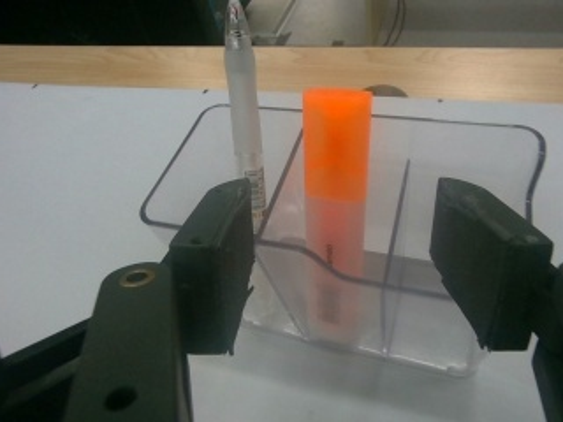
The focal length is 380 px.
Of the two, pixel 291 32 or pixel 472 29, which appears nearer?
pixel 472 29

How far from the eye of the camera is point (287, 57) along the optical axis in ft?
1.29

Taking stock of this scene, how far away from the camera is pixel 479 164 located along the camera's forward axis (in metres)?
0.13

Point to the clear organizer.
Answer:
(509, 145)

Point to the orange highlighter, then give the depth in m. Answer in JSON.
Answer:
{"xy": [336, 187], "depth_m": 0.142}

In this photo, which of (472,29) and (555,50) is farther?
(472,29)

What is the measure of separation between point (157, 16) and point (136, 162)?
1.29m

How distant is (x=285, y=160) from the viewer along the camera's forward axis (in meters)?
0.16

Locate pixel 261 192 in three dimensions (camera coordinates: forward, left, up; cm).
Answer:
(16.2, 0.8, 0.8)

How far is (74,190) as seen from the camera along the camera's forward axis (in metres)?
0.31

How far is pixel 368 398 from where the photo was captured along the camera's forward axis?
0.577 feet

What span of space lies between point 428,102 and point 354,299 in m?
0.21

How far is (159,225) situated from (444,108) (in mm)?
234

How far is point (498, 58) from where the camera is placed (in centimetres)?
32.6

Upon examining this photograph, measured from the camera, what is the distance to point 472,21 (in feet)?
4.66

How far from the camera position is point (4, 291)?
0.857ft

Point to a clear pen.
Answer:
[245,106]

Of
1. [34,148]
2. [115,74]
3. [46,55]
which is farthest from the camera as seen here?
[46,55]

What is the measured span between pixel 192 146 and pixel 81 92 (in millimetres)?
300

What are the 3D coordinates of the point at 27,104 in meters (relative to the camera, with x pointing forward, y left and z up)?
(0.396, 0.248, 0.105)
